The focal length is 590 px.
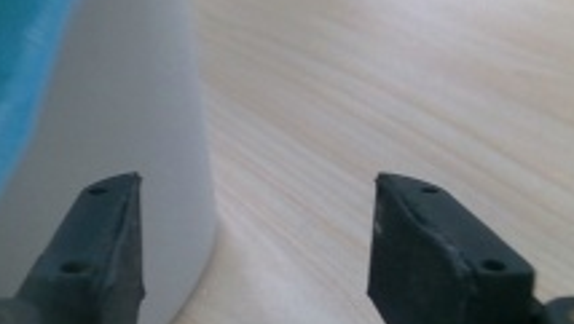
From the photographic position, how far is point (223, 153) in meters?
0.282

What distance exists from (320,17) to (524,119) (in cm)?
12.7

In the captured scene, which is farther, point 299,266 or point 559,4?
point 559,4

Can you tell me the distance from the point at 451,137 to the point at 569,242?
68 millimetres

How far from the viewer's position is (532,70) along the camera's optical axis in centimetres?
31.2

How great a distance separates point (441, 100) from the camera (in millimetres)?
300

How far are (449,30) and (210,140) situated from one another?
0.486ft

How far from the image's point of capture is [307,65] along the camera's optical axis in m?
0.322

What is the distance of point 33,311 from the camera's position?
64 mm

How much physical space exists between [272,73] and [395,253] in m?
0.232

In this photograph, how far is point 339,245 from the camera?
247 millimetres

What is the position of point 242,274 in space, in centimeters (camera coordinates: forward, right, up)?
(23.9, -1.9, -4.6)

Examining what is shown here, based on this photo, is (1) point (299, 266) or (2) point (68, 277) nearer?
(2) point (68, 277)

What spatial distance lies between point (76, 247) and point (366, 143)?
21.8 centimetres

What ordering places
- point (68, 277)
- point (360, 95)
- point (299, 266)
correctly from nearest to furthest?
point (68, 277) → point (299, 266) → point (360, 95)

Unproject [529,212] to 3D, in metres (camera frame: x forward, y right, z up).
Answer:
(0.255, 0.099, -0.021)

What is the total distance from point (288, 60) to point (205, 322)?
0.523 feet

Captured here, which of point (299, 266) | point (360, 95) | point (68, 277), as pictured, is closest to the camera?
point (68, 277)

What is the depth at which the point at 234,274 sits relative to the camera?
0.239m

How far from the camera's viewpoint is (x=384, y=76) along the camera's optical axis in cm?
31.4

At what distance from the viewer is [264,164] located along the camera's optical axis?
0.908 ft

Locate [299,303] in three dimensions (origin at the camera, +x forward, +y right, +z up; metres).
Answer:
(0.229, 0.004, -0.056)
